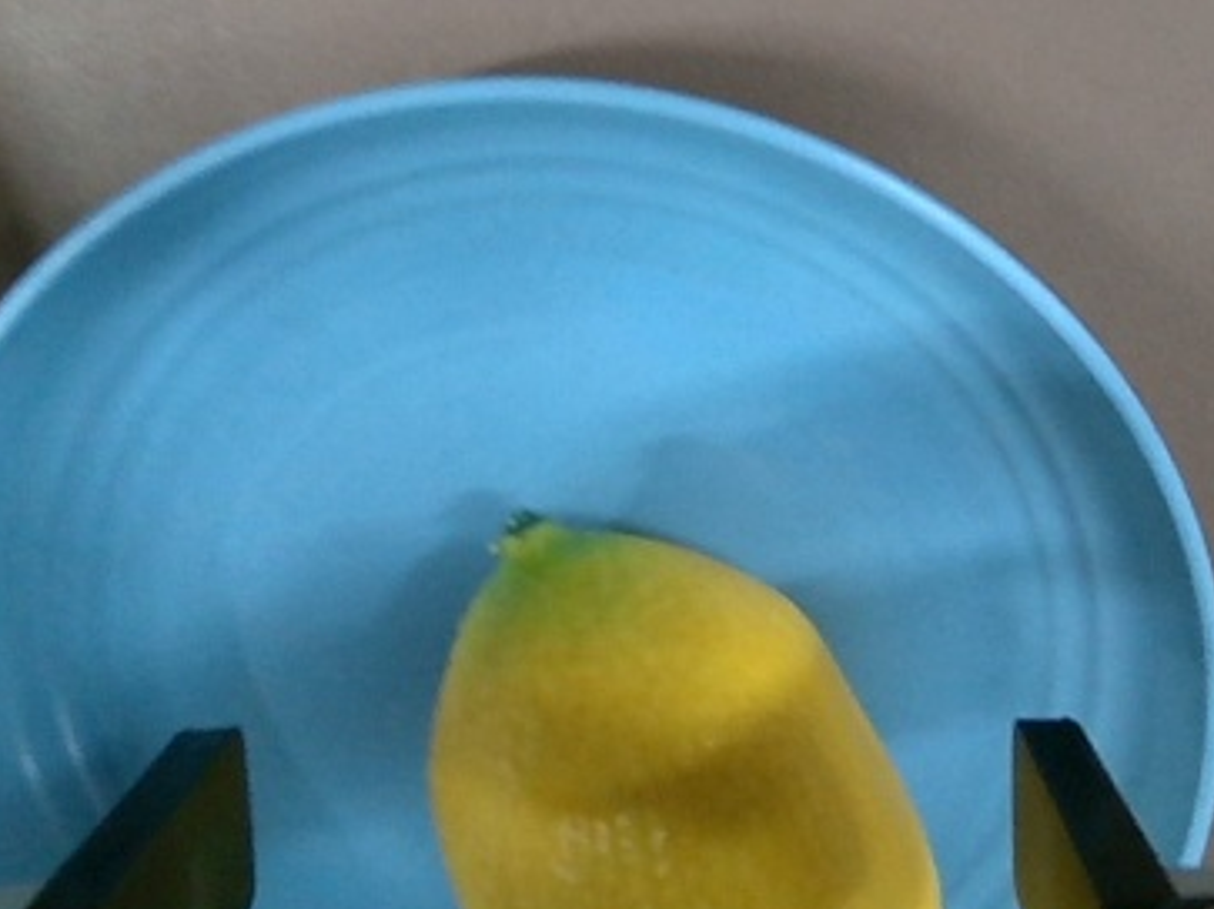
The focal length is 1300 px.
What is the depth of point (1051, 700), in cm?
20.1
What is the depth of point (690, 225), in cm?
18.1
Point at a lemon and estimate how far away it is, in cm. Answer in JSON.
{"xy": [687, 790], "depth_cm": 15.5}
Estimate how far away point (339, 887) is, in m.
0.216
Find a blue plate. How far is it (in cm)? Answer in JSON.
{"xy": [245, 436], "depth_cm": 19.6}
